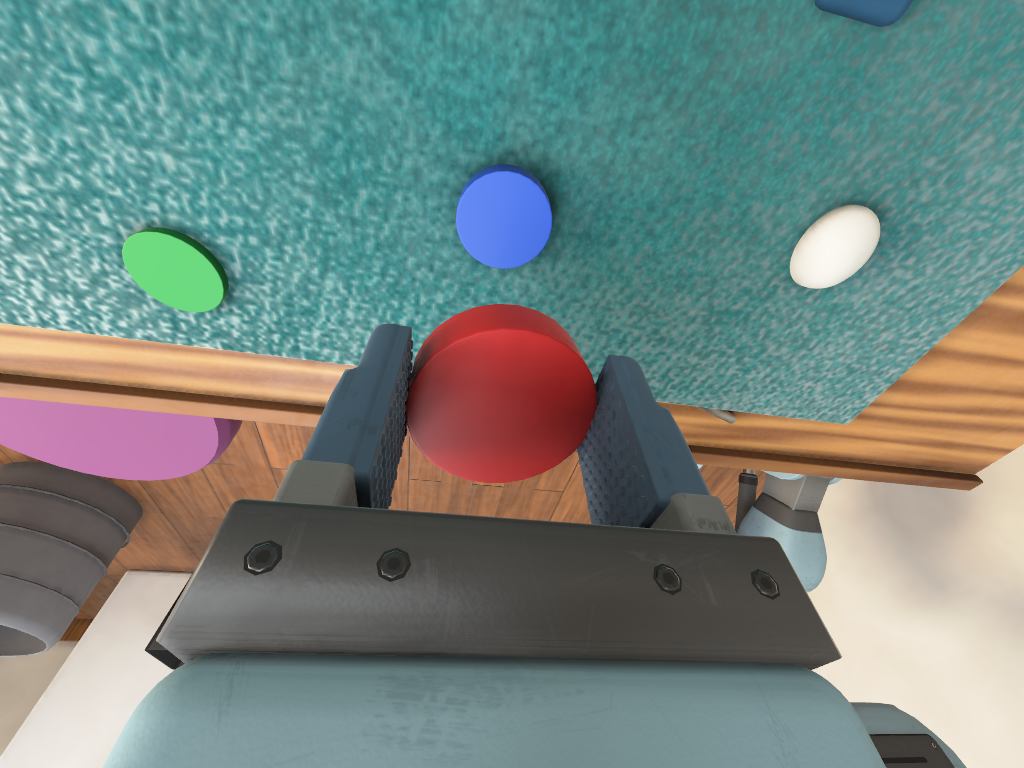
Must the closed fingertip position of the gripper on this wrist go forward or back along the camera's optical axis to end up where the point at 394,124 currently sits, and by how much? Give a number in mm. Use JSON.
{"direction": "forward", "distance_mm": 91}

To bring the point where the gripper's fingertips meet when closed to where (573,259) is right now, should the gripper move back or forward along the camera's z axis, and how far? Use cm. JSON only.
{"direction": "forward", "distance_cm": 14.8}

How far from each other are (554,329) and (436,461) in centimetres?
5.8

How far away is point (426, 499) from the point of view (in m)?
1.836

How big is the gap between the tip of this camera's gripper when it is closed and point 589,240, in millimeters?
179

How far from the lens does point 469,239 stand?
252 mm

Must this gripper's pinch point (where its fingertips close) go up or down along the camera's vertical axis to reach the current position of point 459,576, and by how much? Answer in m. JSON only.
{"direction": "down", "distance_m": 0.028}

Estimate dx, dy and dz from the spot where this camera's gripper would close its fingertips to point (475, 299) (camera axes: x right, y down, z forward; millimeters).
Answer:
(-24, -64, 167)

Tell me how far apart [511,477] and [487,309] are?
0.059 m

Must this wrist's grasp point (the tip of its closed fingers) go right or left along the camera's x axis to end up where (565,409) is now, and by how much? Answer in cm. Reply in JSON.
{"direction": "right", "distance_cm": 2.0}

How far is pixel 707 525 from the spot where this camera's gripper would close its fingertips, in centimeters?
7.2

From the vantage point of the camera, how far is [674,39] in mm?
201

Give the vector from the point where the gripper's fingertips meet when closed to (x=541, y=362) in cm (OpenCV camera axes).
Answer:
(1.2, -0.7, -1.7)

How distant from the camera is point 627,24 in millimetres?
197

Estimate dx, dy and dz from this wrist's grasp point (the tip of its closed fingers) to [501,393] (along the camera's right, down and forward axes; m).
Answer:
(0.000, 0.002, -0.012)

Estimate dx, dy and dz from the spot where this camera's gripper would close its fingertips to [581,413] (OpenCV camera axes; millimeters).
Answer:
(25, 9, -5)

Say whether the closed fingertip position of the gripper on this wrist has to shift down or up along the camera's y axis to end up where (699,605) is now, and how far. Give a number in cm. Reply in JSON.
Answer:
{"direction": "down", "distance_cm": 3.4}

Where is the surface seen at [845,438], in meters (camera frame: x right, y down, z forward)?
(0.370, 0.060, 0.439)

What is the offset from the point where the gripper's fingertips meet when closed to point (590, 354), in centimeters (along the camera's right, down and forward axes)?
(7.0, -2.6, 20.5)

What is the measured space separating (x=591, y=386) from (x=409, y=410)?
0.182ft
